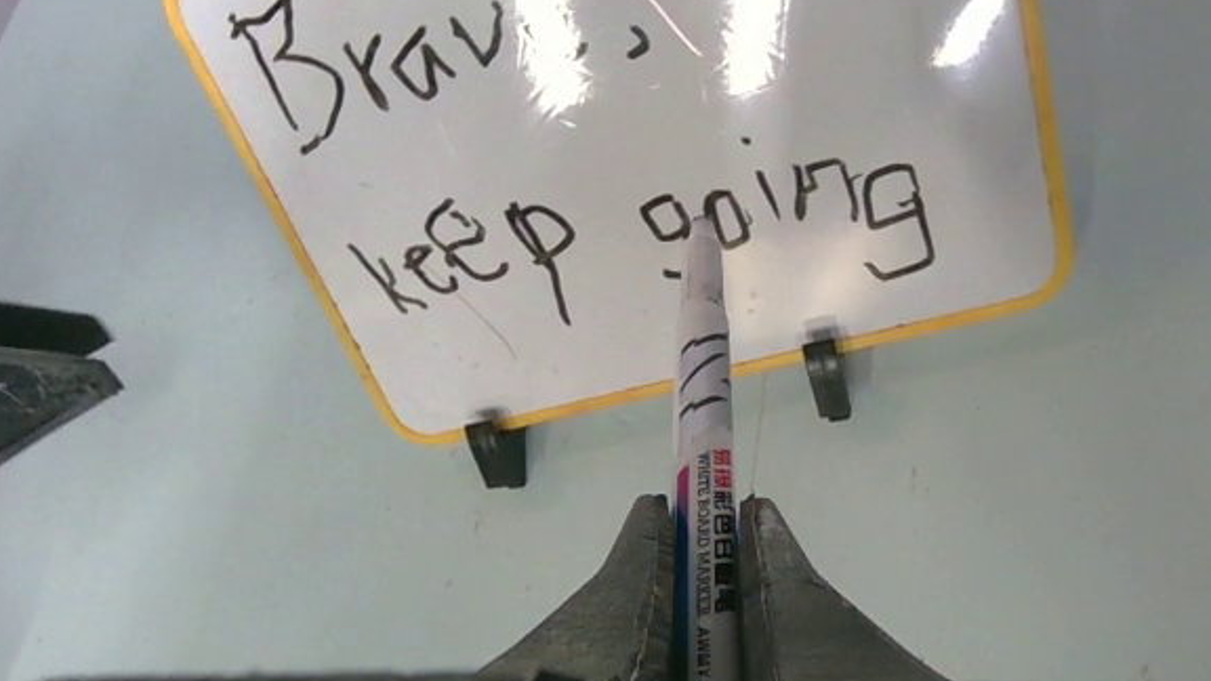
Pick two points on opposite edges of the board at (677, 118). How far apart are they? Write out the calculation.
Real size ~ 29.4 cm
Endpoints: (266, 194), (1042, 51)
Size in the image = sqrt((1042 - 266)**2 + (194 - 51)**2) = 789 px
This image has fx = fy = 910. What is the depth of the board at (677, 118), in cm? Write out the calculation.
Depth = focal length * real size / size in the image = 910 * 29.4 / 789 = 33.9 cm
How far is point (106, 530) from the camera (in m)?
0.486
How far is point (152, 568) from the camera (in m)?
0.467
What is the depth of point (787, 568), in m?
0.107
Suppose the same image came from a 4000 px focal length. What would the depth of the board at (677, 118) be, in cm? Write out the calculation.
Depth = focal length * real size / size in the image = 4000 * 29.4 / 789 = 149.0 cm
